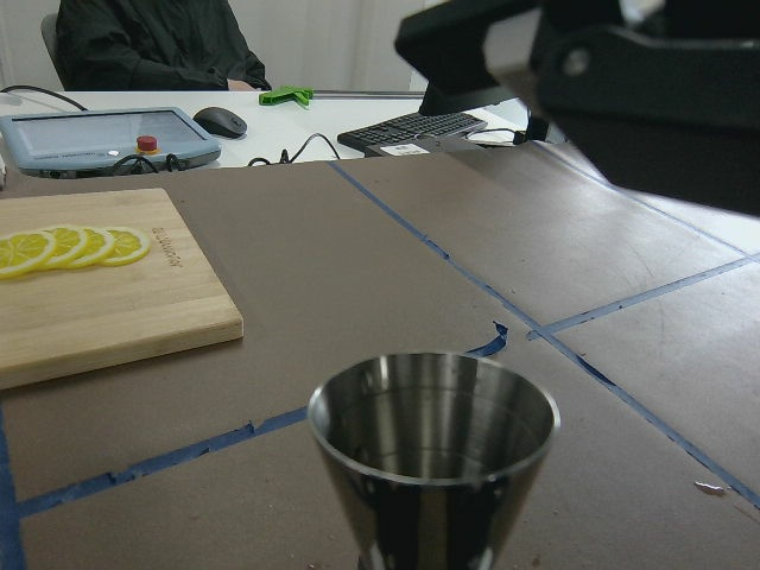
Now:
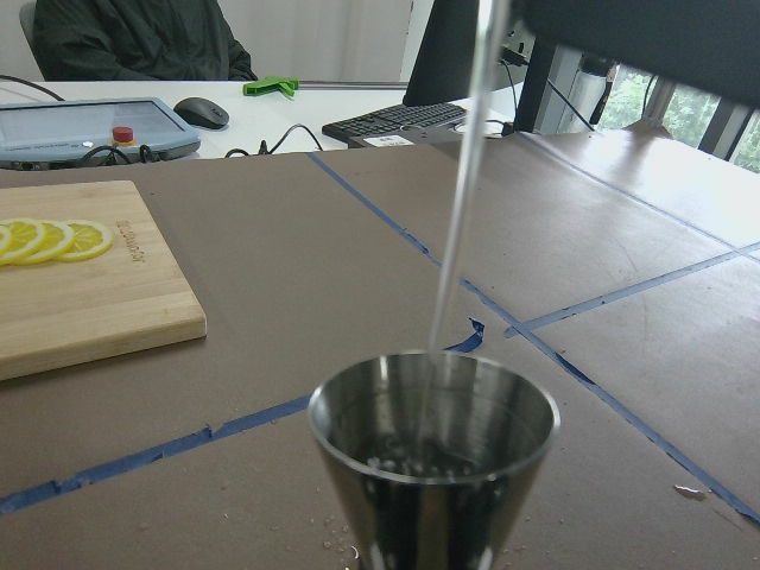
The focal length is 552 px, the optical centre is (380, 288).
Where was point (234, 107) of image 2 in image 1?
[252, 116]
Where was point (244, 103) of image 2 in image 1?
[260, 113]
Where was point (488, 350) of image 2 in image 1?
[511, 353]
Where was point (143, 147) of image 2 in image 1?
[169, 156]
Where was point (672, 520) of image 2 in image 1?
[694, 515]
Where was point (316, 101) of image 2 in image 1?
[330, 110]
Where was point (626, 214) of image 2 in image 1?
[640, 221]
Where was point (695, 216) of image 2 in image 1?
[707, 224]
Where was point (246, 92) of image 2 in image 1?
[262, 101]
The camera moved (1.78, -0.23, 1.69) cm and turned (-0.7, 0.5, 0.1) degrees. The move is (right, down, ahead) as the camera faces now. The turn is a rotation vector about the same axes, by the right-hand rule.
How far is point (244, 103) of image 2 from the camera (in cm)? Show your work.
Match in image 1: (260, 113)
Lens distortion: small
Without the rotation = (260, 113) rotated by (0.7, -0.5, -0.1) degrees = (254, 105)
Parallax in x = 254 - 244 = 10 px
Pixels from centre = 254 - 380 = -126 px
Depth = (focal length · move right - pixels from centre · move ahead) / parallax = (552 · 1.78 - (-126) · 1.69) / 10 = (982.56 - (-212.94)) / 10 = 1195.5 / 10 = 119.5 cm
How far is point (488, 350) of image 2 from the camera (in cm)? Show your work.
Match in image 1: (511, 353)
Lens distortion: small
Without the rotation = (511, 353) rotated by (0.7, -0.5, -0.1) degrees = (506, 346)
Parallax in x = 506 - 488 = 18 px
Pixels from centre = 506 - 380 = 126 px
Depth = (focal length · move right - pixels from centre · move ahead) / parallax = (552 · 1.78 - 126 · 1.69) / 18 = (982.56 - 212.94) / 18 = 769.62 / 18 = 42.8 cm
